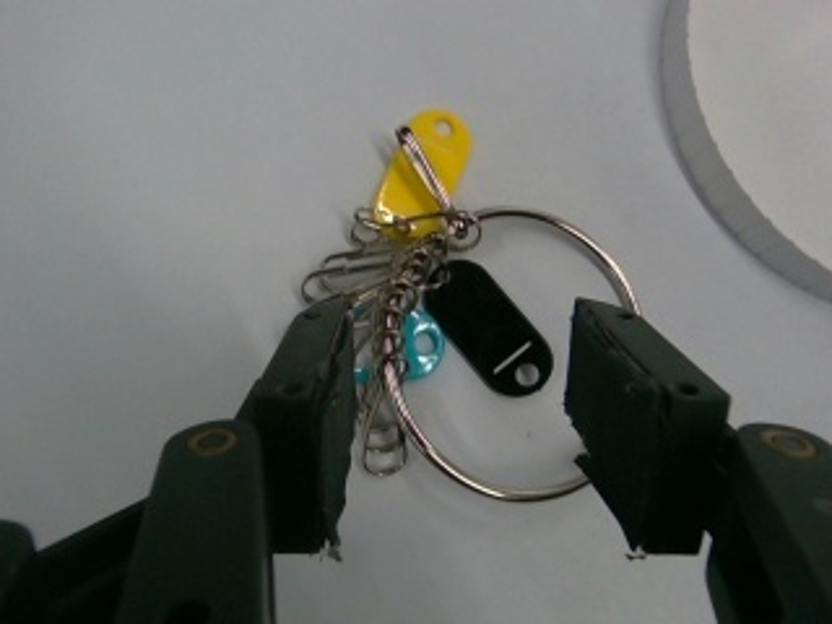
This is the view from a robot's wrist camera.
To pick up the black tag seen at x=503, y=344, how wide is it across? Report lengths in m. That'd be about 0.02 m.
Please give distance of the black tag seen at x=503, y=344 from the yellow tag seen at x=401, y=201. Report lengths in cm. approx 5 cm
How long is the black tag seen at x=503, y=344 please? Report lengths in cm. I'd say 4 cm.
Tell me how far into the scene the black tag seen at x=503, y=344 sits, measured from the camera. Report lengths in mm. Roughly 169 mm.
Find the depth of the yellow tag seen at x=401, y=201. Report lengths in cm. Looks like 17 cm.
